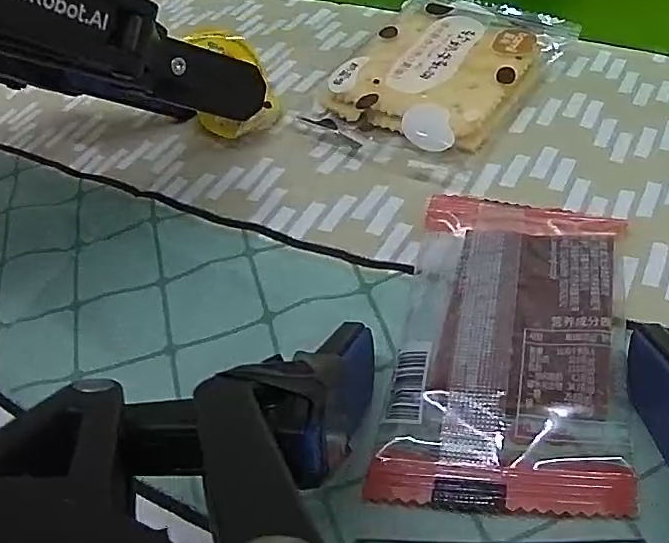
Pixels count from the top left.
**Question:** Which one is closer to the lens, the surface at (440, 42) or the surface at (71, 287), in this image?
**Answer:** the surface at (71, 287)

**Question:** How far from the camera would you say the surface at (644, 479) is, in inches?
**Answer:** approximately 5 inches

**Question:** What is the depth value of the surface at (556, 28), in inches?
**Answer:** approximately 10 inches

**Question:** Depth to the surface at (448, 69), please. In inches, please.
**Answer:** approximately 9 inches

